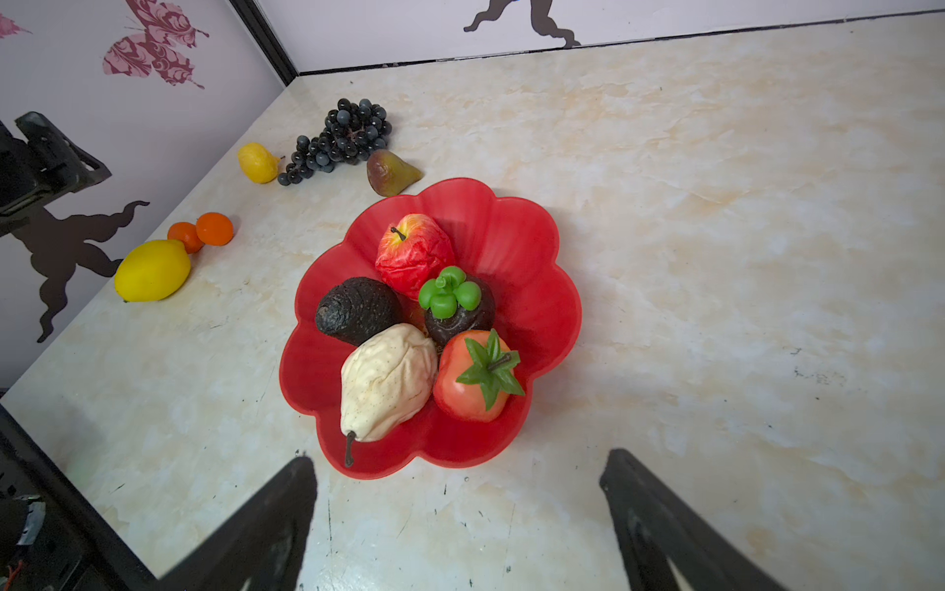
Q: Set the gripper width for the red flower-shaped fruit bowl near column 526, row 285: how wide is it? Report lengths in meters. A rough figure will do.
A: around 0.24 meters
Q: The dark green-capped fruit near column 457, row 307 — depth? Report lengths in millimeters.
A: around 257 millimeters
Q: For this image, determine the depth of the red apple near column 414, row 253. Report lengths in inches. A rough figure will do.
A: around 11 inches
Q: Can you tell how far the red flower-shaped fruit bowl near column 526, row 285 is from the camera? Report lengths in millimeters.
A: around 285 millimeters
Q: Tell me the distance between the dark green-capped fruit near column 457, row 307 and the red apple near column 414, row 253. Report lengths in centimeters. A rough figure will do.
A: around 6 centimeters
